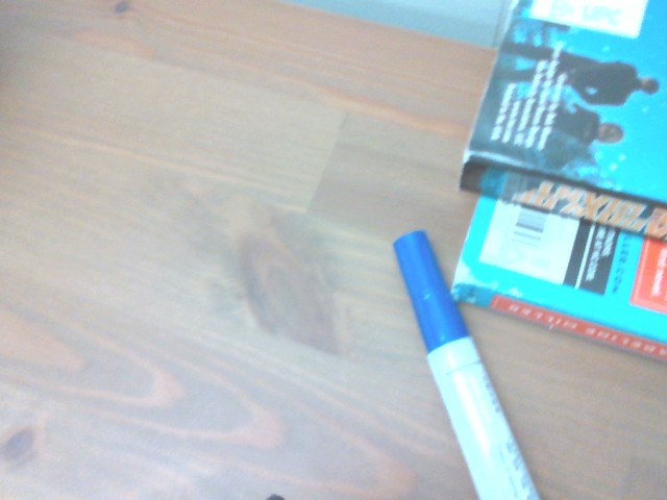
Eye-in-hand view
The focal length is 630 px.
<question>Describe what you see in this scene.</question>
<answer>A white marker with a blue cap lies on a wooden surface with visible grain and knots. To the upper right, two books with blue on their covers are stacked, partly out of view. The image is bright and a little blurry.</answer>
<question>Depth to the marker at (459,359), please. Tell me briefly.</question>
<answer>8.6 inches, roughly.</answer>
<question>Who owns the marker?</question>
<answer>I can't tell from the photo who owns the marker.</answer>
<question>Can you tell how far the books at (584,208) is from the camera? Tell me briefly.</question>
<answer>Somewhere near 8.4 inches.</answer>
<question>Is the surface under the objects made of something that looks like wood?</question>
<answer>Yes, it looks like wood.</answer>
